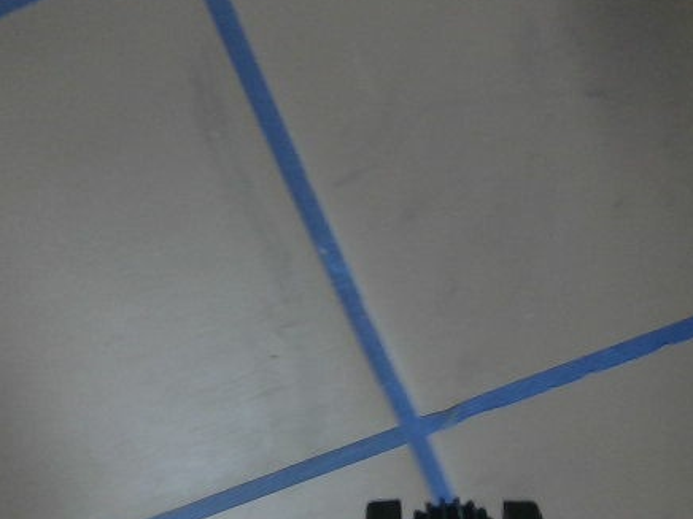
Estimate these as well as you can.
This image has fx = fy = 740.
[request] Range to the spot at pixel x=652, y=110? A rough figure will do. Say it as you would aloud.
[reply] thirty-one centimetres
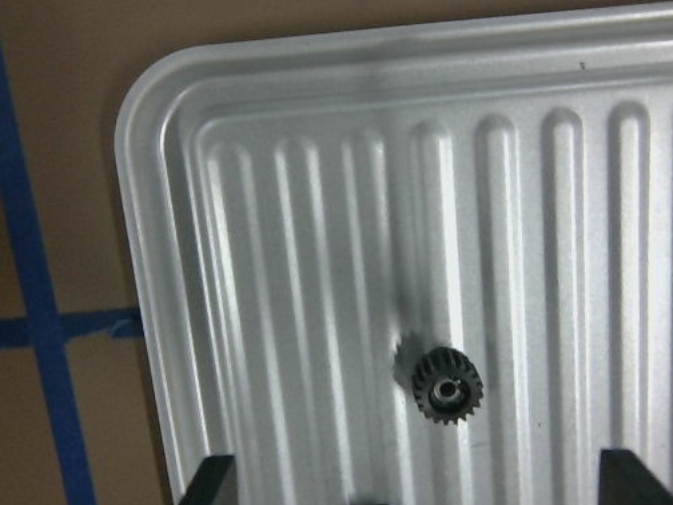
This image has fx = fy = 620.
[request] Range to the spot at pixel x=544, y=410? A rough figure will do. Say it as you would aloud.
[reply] twenty-one centimetres
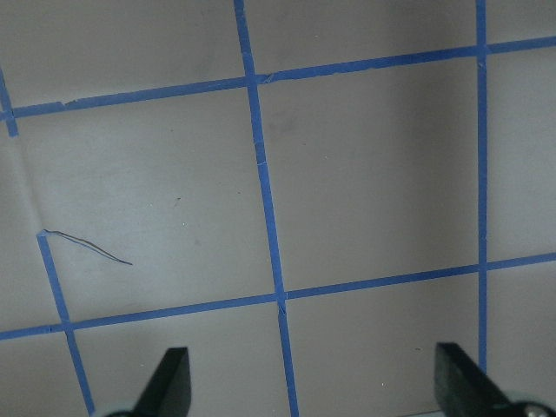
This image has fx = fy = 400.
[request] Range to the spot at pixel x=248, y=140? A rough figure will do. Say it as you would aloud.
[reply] forty-two centimetres
